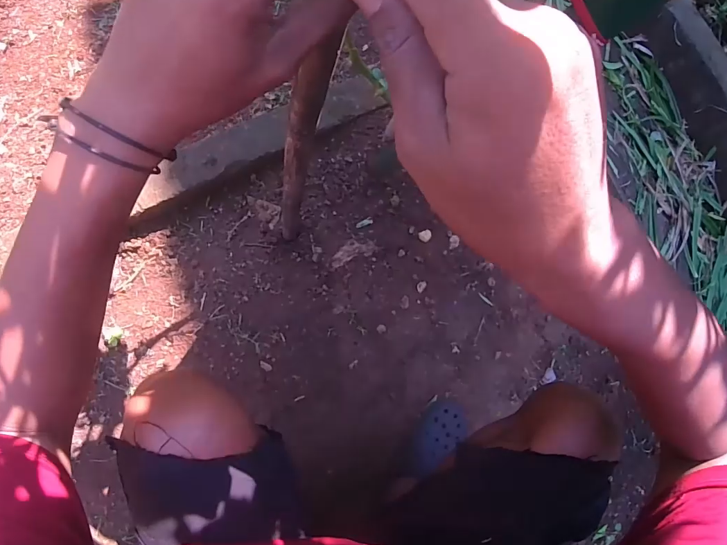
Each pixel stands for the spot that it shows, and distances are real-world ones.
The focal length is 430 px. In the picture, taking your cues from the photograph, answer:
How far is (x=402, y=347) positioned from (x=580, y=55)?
70.5cm

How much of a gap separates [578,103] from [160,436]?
31.6 centimetres

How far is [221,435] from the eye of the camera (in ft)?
0.950

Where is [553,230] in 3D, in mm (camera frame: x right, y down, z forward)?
(66, -13, 135)

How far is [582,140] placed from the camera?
120mm

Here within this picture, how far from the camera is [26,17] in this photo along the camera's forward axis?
2.222 ft

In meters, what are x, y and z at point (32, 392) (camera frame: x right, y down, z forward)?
(-0.195, 0.081, 0.194)

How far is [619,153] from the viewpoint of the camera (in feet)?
3.794

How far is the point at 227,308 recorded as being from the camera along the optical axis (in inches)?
27.54

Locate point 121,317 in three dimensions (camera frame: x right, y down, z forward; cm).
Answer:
(-40.2, 8.4, 63.3)

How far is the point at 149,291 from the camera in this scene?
0.663 meters

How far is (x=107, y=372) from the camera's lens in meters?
0.614

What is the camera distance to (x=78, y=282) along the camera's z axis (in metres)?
0.184

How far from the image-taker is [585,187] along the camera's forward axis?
0.130m

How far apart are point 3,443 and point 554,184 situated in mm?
315
